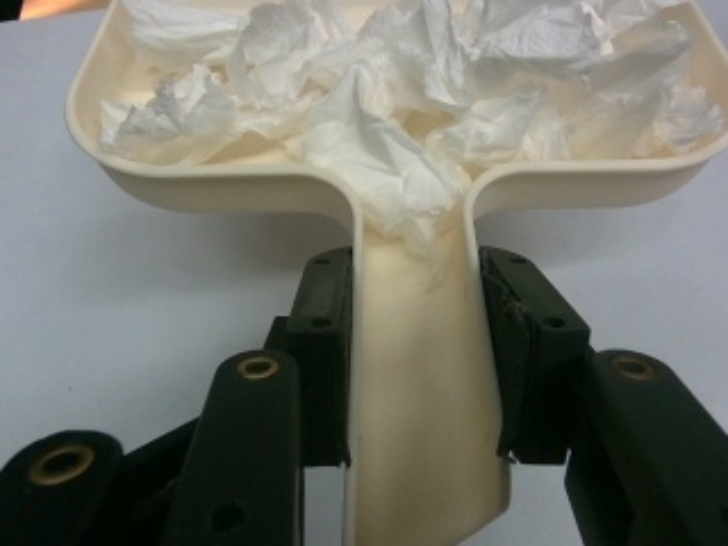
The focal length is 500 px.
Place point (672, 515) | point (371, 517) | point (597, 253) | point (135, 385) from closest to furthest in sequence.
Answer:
point (672, 515) → point (371, 517) → point (135, 385) → point (597, 253)

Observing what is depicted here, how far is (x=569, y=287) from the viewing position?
0.193m

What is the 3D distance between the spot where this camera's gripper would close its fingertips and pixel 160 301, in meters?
0.119

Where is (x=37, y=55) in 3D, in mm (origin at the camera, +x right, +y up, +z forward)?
(-194, 129, 294)

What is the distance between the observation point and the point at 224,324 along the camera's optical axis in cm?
18.6

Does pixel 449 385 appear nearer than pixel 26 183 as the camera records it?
Yes

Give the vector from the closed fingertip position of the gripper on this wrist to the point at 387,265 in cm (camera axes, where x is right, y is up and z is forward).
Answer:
(-0.6, 0.9, -0.8)

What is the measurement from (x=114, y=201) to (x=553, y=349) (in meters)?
0.213

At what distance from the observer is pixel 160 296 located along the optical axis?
193 mm

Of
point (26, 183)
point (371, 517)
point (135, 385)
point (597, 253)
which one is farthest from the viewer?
point (26, 183)

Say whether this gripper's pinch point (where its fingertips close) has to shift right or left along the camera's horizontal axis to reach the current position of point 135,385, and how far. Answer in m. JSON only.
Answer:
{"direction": "left", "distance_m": 0.091}

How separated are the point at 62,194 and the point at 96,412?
0.114 metres

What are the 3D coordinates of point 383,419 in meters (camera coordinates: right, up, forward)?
(0.004, -0.026, 0.089)

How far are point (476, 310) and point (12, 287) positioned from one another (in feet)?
0.645

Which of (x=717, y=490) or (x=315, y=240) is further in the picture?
(x=315, y=240)

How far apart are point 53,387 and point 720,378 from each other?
234 mm

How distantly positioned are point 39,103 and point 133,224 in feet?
0.382

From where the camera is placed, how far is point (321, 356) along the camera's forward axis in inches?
2.85

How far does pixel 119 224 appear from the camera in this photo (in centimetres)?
21.5

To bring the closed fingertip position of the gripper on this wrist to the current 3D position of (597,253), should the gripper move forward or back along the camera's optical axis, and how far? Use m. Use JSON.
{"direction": "forward", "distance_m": 0.089}

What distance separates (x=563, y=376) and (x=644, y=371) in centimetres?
1.1

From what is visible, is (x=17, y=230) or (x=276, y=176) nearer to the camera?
(x=276, y=176)

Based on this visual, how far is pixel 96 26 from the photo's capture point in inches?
12.17

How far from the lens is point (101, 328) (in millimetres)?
187

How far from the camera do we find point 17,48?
0.299 m

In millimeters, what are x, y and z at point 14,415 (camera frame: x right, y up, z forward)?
(-120, -49, 170)

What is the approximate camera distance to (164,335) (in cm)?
18.4
